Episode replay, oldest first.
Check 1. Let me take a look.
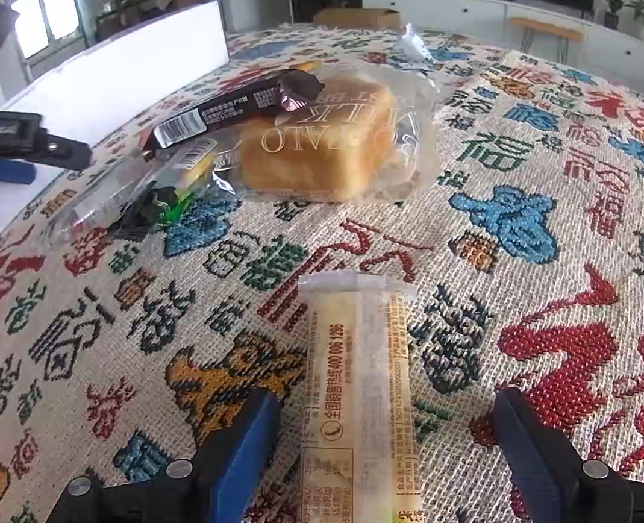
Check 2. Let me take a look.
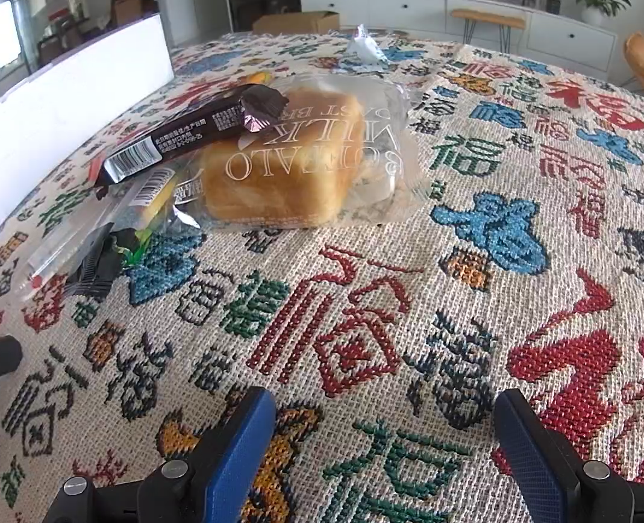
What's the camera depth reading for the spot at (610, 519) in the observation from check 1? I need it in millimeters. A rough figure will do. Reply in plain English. 41 mm, roughly.
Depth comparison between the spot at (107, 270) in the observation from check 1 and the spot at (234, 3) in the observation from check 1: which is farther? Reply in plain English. The spot at (234, 3) in the observation from check 1.
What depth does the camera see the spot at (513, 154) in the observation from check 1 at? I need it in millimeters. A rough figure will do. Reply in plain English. Approximately 211 mm.
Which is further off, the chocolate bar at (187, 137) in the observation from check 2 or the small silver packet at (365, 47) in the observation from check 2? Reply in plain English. The small silver packet.
